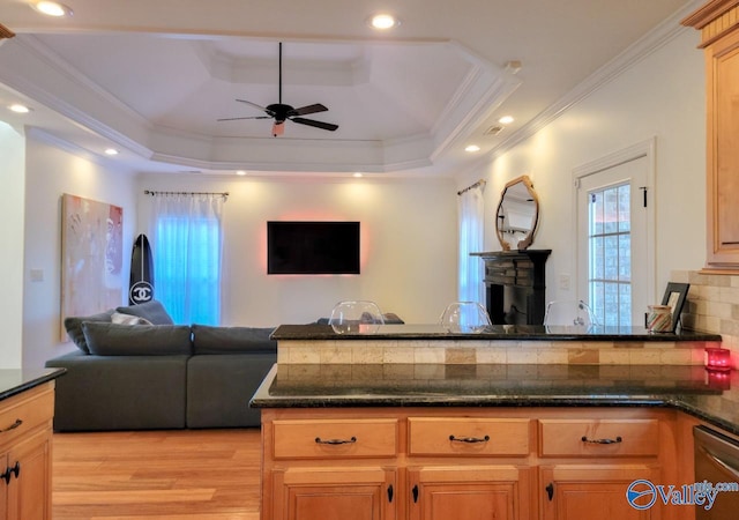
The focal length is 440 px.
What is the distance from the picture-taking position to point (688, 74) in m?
2.24

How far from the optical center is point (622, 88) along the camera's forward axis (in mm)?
2787

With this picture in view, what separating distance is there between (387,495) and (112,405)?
2.77 meters

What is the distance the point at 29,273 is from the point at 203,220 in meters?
2.51

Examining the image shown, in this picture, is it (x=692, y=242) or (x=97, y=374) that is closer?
(x=692, y=242)

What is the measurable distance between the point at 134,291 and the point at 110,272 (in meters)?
0.49

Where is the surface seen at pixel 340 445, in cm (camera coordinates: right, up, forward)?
(-10, -66, 158)

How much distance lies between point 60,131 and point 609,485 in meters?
5.07

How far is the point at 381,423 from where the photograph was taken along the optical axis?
1.58 meters

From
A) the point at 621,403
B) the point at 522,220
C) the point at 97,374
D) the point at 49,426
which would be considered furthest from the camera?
the point at 522,220

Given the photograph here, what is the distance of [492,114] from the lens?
3.77m

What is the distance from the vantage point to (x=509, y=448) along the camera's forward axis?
1.59 meters

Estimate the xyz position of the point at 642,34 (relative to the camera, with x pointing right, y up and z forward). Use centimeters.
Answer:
(153, 126, 248)

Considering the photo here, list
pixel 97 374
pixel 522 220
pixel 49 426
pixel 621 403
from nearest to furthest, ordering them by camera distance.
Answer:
pixel 621 403 → pixel 49 426 → pixel 97 374 → pixel 522 220

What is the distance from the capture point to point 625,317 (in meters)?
2.83

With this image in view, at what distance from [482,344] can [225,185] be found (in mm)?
5466

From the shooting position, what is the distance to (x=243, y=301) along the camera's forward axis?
6.60 metres

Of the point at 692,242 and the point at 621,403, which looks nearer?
the point at 621,403

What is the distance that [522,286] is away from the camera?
4.12 metres

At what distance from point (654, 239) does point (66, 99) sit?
4.61 m

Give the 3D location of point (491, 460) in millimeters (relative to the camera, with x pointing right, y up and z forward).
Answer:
(439, -722, 1594)

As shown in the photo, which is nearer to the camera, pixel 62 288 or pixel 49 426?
pixel 49 426

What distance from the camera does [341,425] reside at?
158 centimetres
